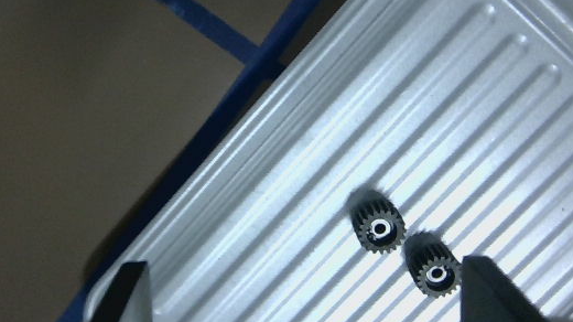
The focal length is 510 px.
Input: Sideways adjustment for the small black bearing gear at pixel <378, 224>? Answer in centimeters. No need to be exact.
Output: 4 cm right
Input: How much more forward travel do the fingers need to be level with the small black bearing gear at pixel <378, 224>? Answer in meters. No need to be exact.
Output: roughly 0.07 m
